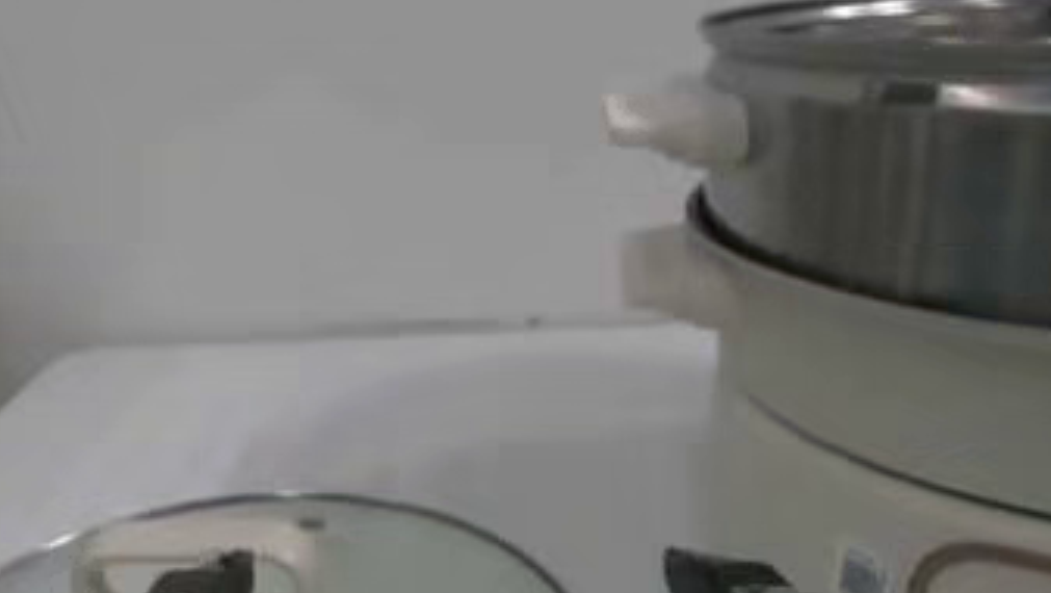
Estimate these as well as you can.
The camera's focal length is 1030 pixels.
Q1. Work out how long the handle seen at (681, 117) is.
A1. around 0.052 m

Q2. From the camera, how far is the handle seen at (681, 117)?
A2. around 0.346 m

